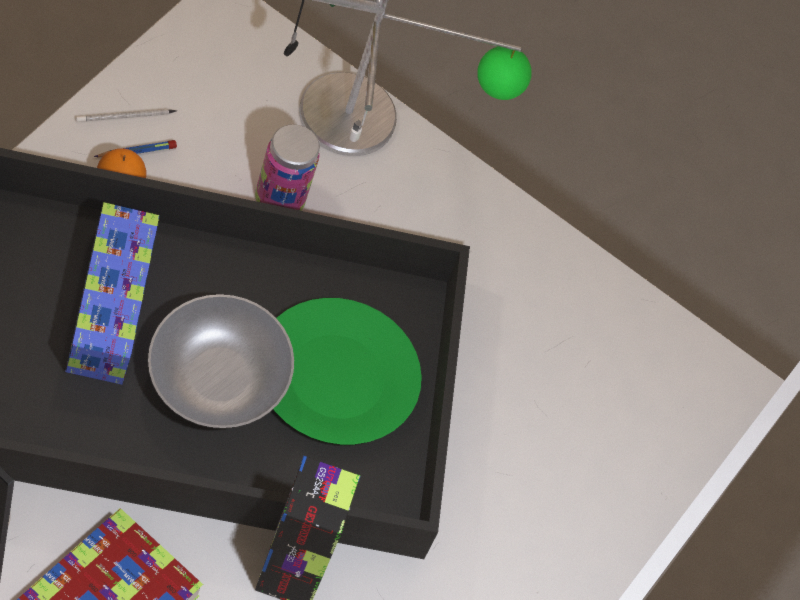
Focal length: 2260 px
From where the picture was taken, the bowl seen at (221, 361) is about 2.7m away.
When the jar seen at (288, 167) and the spot at (357, 24) are compared by distance to the camera, the closer is the jar seen at (288, 167).
The range from the camera to the box seen at (112, 294) is 2.7m.
The image puts the spot at (175, 408) at a depth of 2.6m.
From the bowl seen at (221, 361) to the spot at (287, 556) it is 0.3m.
The spot at (19, 422) has a depth from the camera of 2.6m.
